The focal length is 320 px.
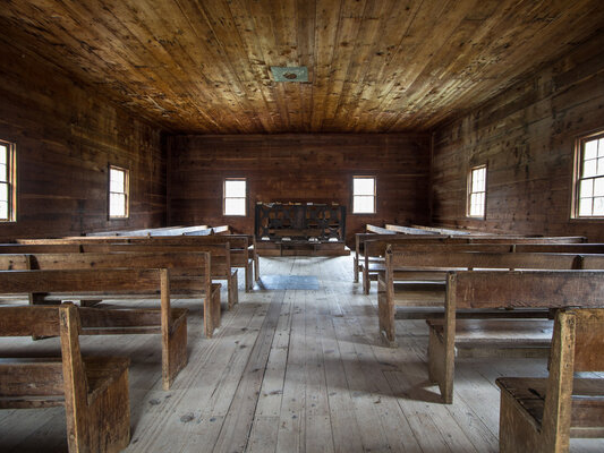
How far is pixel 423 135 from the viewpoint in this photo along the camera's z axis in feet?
30.9

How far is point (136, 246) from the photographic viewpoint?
10.2ft

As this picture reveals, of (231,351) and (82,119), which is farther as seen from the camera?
(82,119)

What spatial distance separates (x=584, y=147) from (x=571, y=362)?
4.87 meters

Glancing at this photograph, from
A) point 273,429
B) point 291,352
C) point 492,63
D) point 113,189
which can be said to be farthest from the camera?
point 113,189

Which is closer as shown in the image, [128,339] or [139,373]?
[139,373]

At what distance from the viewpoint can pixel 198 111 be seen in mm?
7410

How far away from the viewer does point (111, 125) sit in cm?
677

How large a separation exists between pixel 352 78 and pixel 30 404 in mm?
5796

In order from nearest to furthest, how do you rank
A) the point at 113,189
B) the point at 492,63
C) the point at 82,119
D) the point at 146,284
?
the point at 146,284, the point at 492,63, the point at 82,119, the point at 113,189

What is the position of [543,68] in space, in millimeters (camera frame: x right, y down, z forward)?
(3718, -2436, 4994)

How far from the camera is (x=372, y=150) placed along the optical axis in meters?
9.54

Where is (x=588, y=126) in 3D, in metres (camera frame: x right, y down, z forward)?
(3.74, -1.31, 4.23)

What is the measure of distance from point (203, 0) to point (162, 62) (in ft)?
5.99

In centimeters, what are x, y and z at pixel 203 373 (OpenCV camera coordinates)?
(-64, 96, 211)

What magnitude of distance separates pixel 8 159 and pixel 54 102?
4.22 ft

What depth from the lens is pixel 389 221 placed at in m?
9.63

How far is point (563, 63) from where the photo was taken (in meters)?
4.63

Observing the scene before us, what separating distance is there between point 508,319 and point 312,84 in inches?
199

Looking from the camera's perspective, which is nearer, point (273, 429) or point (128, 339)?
point (273, 429)

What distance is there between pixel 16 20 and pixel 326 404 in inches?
213

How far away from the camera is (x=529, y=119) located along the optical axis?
5.33 metres

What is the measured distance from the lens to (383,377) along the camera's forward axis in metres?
2.06
